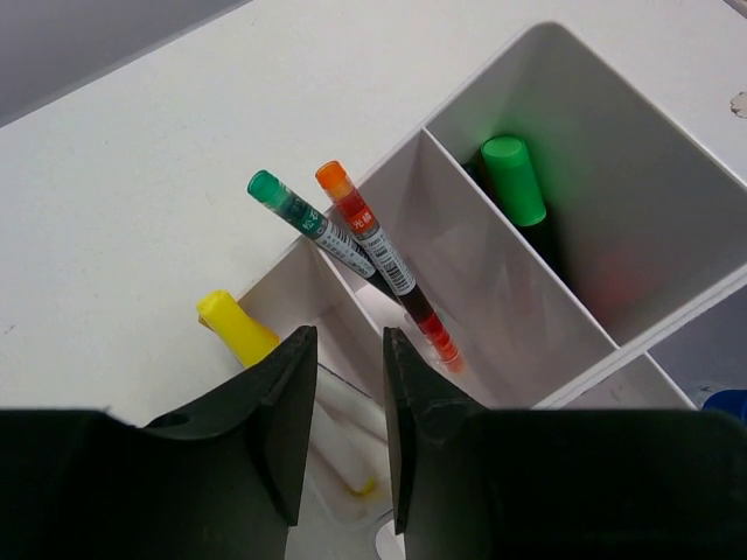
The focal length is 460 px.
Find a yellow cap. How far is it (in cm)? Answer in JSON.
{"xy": [248, 337], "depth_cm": 16.6}
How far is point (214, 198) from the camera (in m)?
0.28
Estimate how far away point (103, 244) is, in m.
0.27
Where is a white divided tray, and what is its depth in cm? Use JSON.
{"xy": [649, 215], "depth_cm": 15.3}
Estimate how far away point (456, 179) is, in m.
0.15
